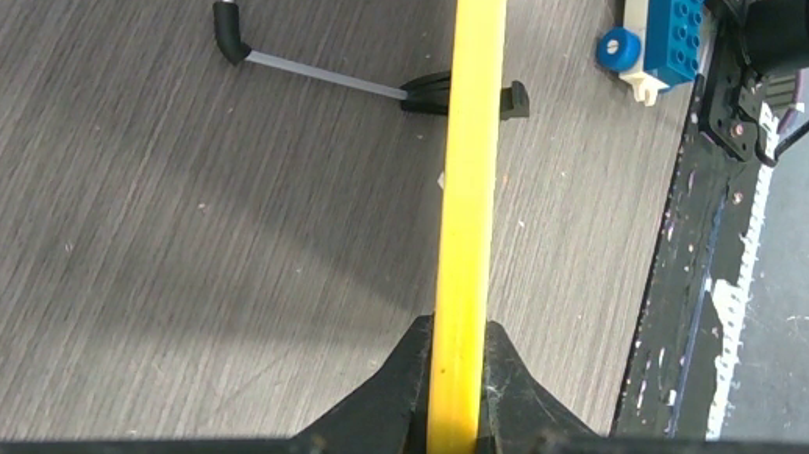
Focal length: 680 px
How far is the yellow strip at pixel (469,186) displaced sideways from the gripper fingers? Roughly 0.3 centimeters right.
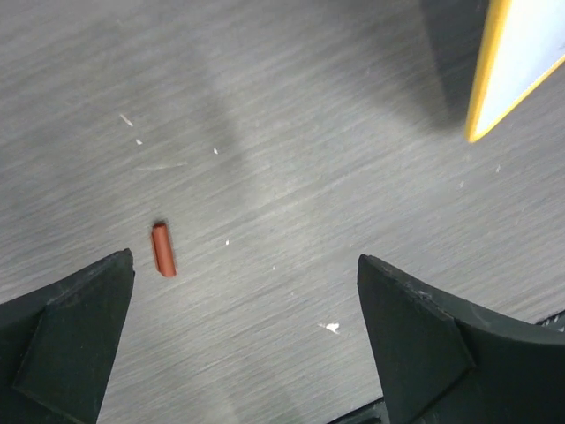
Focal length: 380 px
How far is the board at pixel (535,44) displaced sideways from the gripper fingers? Roughly 16.4 centimeters right.
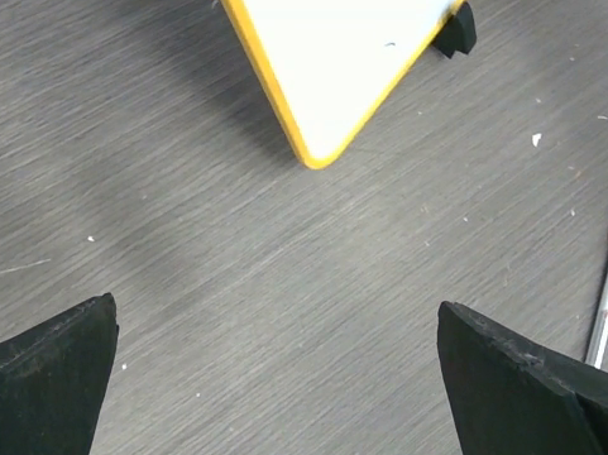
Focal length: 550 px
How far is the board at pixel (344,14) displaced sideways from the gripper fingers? Roughly 3.0 centimeters right.
